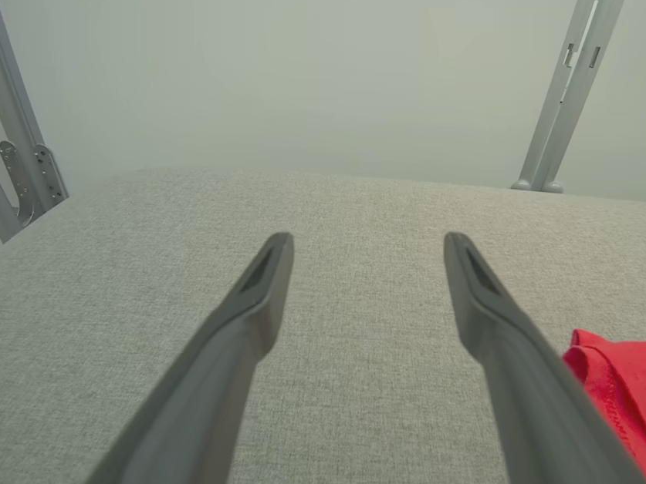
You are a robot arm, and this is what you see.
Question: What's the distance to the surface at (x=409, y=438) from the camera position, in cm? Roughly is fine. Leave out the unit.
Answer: 19

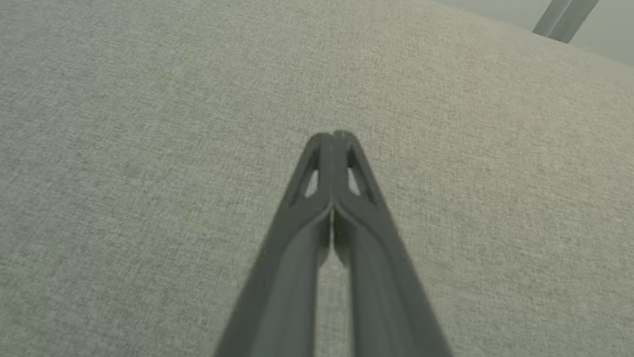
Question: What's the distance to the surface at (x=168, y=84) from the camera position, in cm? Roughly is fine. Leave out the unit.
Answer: 23

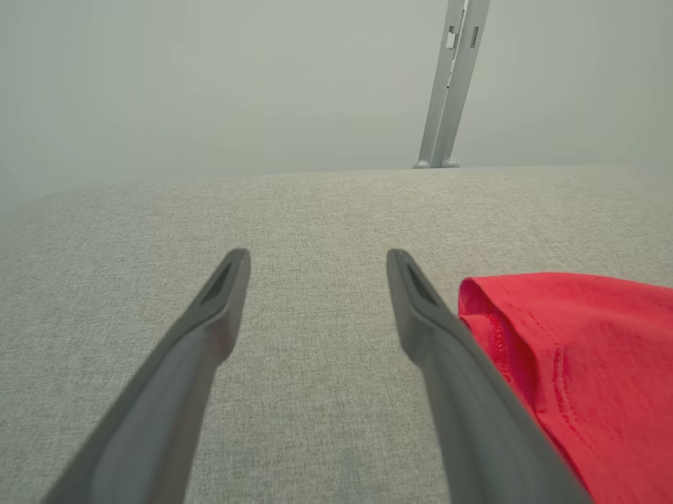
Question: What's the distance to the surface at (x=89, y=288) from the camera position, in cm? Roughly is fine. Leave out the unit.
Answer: 24

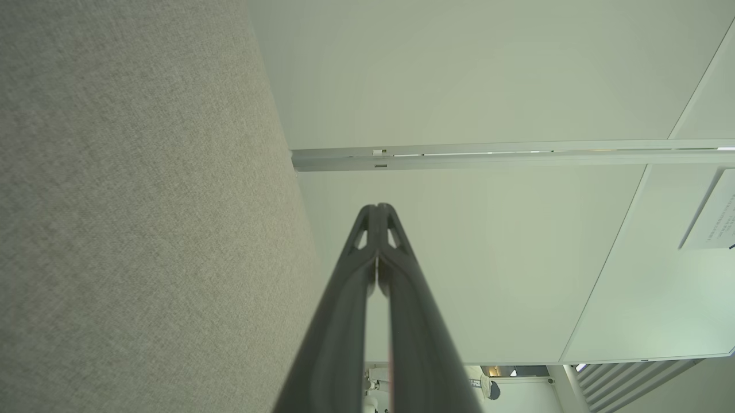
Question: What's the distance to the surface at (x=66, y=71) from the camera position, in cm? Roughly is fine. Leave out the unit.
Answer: 12

